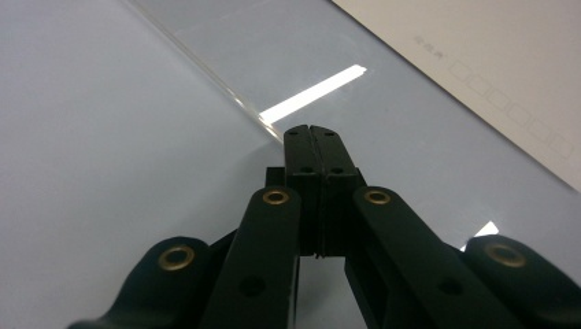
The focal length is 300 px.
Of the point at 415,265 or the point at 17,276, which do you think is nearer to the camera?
the point at 415,265

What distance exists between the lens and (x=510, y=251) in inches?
2.49

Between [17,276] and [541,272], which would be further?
[17,276]

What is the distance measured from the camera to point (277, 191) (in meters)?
0.082

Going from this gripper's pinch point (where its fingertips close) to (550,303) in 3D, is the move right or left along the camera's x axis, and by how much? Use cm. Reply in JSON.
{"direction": "right", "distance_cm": 4.1}

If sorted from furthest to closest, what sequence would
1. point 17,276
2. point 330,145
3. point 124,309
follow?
point 17,276, point 330,145, point 124,309

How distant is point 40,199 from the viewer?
5.57 inches

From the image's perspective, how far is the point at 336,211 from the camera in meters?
0.087

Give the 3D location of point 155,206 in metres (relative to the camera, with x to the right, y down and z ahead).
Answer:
(-0.067, 0.021, 0.147)

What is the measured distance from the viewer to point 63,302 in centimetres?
12.7

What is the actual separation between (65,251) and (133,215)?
32mm

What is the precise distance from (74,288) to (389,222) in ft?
0.454

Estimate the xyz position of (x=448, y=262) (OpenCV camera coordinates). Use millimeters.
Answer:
(31, 19, 58)

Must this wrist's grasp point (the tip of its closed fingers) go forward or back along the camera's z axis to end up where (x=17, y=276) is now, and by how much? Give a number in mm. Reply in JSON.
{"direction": "forward", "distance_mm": 21}

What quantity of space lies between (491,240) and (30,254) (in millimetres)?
176

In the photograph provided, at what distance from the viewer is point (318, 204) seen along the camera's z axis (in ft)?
0.290

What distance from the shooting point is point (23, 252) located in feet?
0.434

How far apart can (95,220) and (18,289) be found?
3.8cm

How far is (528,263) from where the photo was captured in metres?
0.060

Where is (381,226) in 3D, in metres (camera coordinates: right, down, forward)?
(0.021, 0.014, 0.069)

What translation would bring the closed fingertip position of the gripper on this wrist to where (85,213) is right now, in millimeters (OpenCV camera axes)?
(-103, 28, 34)

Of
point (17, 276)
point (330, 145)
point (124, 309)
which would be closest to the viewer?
point (124, 309)

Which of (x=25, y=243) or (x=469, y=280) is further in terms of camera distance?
(x=25, y=243)

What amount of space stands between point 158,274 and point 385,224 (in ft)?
0.164

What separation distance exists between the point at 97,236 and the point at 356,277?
0.403 feet

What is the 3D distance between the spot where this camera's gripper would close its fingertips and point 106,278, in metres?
0.107

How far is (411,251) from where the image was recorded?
0.201ft
